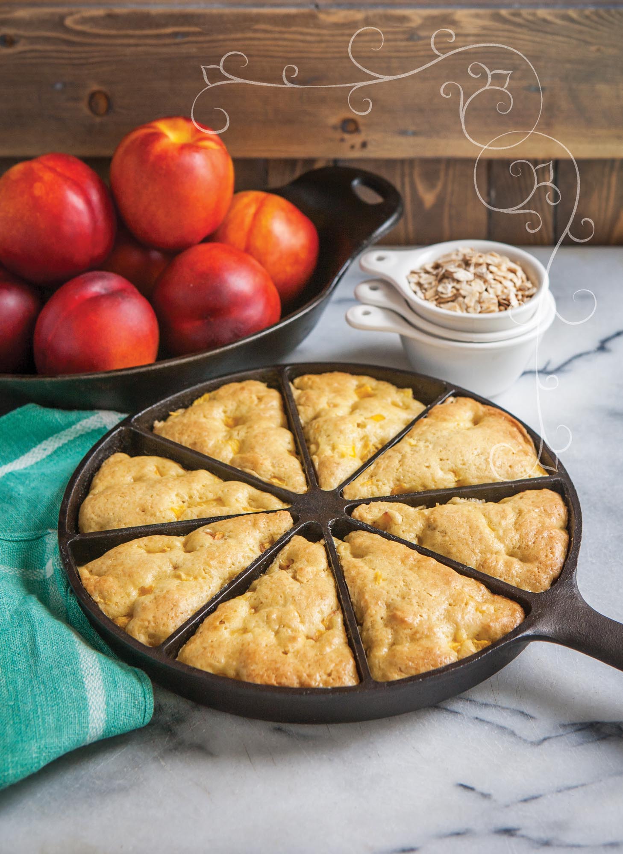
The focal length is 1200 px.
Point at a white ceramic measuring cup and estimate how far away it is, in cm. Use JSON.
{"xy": [457, 353], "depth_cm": 66.0}
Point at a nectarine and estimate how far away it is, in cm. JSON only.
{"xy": [171, 182], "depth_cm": 66.7}
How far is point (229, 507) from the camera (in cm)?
58.0
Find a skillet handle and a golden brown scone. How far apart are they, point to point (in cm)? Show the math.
Skillet handle: at (349, 198), depth ≈ 75.0 cm
Golden brown scone: at (486, 533), depth ≈ 55.6 cm
Offset in the image plane ≈ 20.1 cm
Depth offset = 75.0 − 55.6 = 19.4 cm
Distance = √(offset in the image plane² + depth offset²) = √(20.1² + 19.4²) = 27.9 cm
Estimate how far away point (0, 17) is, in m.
0.770
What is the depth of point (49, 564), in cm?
58.1
